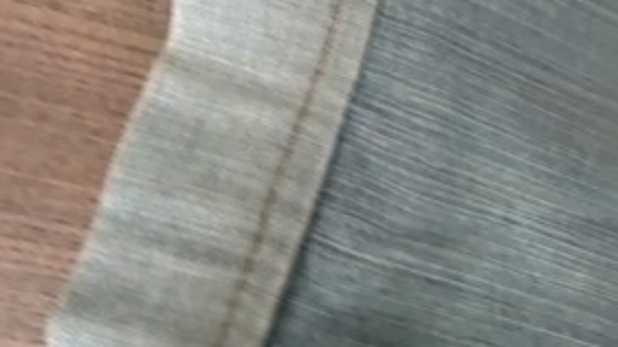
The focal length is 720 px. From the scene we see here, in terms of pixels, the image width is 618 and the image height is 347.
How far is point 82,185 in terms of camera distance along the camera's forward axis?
149 millimetres

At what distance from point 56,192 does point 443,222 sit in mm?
75

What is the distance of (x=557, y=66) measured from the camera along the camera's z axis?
0.133 meters

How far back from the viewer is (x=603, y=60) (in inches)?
5.18

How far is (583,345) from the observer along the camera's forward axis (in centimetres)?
14.7

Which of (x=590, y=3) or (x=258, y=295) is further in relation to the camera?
(x=258, y=295)

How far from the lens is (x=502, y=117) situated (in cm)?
13.7

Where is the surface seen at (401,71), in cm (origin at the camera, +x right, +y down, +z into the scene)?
(1.8, -2.0, 13.7)

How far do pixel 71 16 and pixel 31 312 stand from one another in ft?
0.198

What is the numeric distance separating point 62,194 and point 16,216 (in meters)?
0.010

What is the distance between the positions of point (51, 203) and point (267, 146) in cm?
4.3

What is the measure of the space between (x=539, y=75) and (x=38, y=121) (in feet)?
0.313

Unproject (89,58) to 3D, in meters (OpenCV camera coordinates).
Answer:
(-0.039, -0.021, 0.143)

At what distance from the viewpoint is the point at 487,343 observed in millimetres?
149

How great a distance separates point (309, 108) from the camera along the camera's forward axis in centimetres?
14.0

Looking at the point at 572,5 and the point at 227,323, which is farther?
the point at 227,323

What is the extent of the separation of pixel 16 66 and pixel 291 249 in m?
0.060

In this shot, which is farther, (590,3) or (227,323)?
(227,323)

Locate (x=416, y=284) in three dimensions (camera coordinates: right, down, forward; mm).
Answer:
(23, 23, 147)

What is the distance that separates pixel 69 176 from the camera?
0.149 m

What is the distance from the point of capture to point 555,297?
0.145 meters
